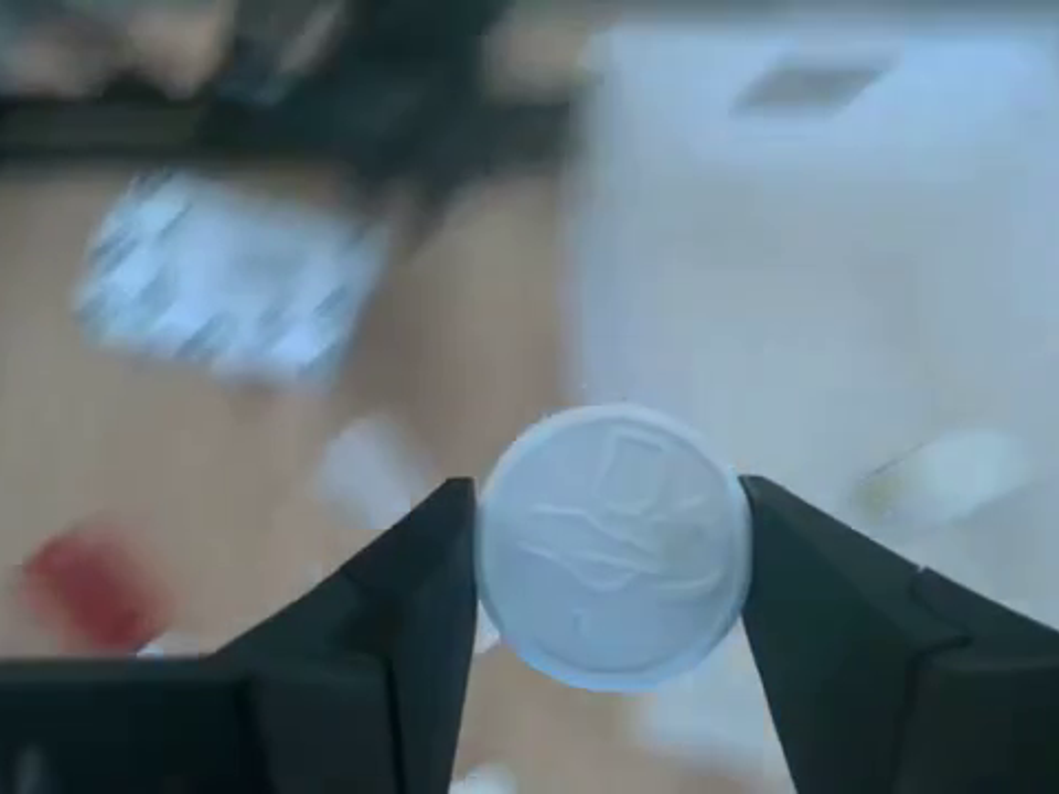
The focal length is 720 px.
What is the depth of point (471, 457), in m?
0.489
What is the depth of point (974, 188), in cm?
47.4
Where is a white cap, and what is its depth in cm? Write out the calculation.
Location: (616, 514)
Edge pixels: (614, 406), (614, 689)
Span in pixels = 689 − 406 = 283 px
Physical span ≈ 3.7 cm
Depth = focal length × physical span ÷ span in pixels = 720 × 3.7 ÷ 283 = 9.4 cm
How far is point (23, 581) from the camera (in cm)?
42.1
